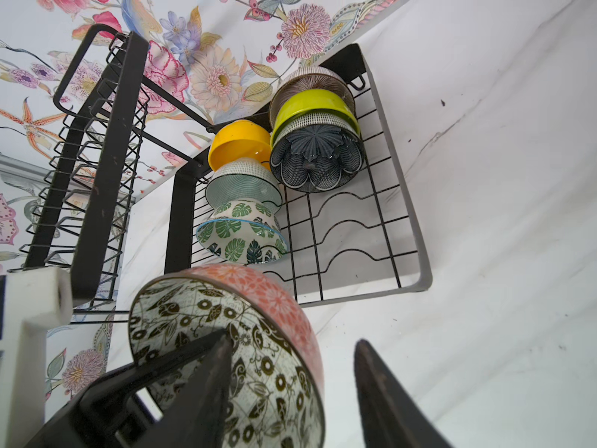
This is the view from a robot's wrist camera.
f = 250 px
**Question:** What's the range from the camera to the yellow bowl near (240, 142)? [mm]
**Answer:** The yellow bowl near (240, 142) sits about 350 millimeters away.

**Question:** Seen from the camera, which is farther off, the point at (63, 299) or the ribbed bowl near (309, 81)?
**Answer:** That would be the ribbed bowl near (309, 81).

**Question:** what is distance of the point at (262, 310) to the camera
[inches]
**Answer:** 4.4 inches.

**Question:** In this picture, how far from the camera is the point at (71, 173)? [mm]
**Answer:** 346 millimeters or so.

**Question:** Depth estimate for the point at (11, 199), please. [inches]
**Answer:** 23.4 inches, roughly.

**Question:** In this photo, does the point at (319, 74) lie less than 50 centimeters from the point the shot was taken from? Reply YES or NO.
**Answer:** YES

